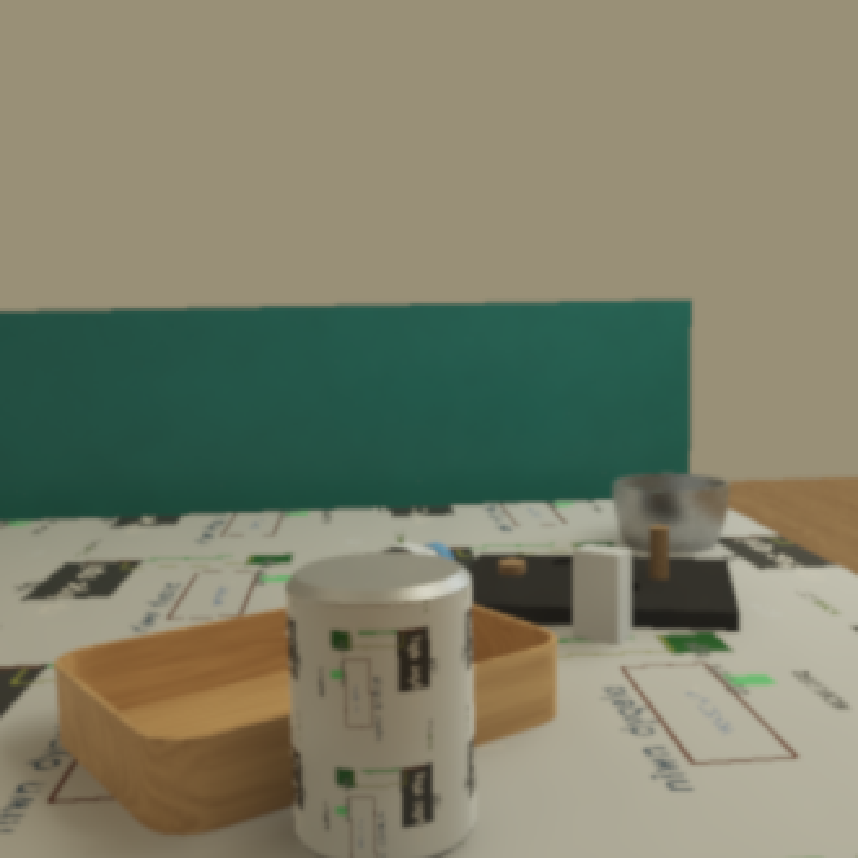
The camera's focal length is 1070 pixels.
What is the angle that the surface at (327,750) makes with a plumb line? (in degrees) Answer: 0 deg.
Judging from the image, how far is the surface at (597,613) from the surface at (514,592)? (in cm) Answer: 9 centimetres.
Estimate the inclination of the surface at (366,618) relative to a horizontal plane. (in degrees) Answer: 89 deg.
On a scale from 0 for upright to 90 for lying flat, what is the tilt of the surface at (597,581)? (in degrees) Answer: 0 deg.
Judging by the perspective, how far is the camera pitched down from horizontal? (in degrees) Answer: 6 deg.
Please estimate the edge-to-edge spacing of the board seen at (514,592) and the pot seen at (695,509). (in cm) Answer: 7 centimetres.
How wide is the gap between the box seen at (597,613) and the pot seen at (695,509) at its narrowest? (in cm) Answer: 23 centimetres.
